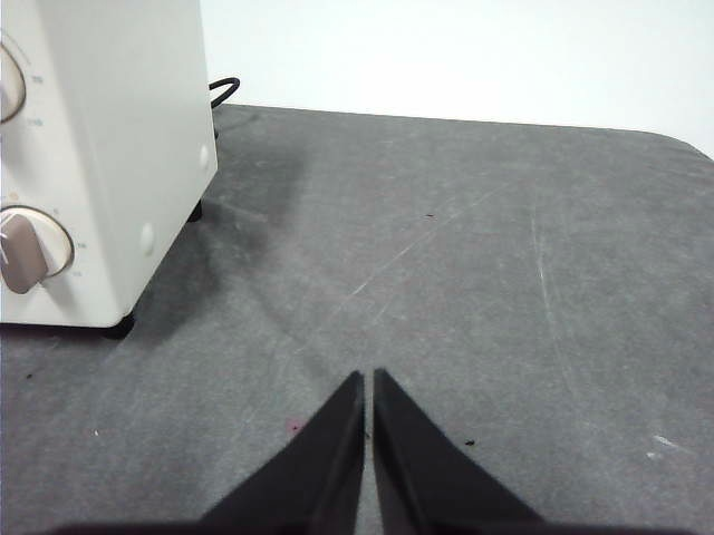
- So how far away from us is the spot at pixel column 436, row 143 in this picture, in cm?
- Along the camera's viewing axis, the spot at pixel column 436, row 143 is 60 centimetres out.
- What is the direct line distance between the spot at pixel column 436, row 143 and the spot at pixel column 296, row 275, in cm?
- The segment joining the spot at pixel column 436, row 143 and the spot at pixel column 296, row 275 has a length of 32 centimetres.
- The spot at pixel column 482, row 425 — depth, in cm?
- The spot at pixel column 482, row 425 has a depth from the camera of 26 centimetres.
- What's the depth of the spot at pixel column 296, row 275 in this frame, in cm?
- From where the picture was taken, the spot at pixel column 296, row 275 is about 36 centimetres away.
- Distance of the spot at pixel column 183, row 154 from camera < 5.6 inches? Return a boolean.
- false
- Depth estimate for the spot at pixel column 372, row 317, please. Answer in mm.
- From where the picture was taken, the spot at pixel column 372, row 317 is about 323 millimetres away.
